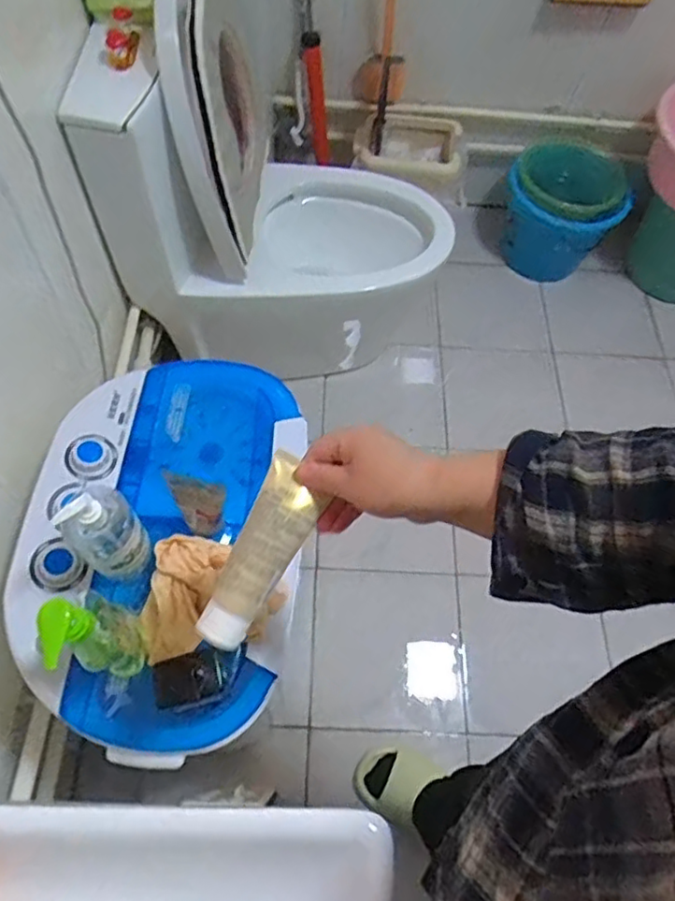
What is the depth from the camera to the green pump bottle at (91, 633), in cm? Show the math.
Opposite edges: (37, 639), (143, 640)
True span across the view ≈ 10.7 cm
Apparent span = √((143 - 37)² + (640 - 639)²) = 106 px
Focal length ≈ 610 px
Depth = focal length × true span / apparent span = 610 × 10.7 / 106 = 61.6 cm
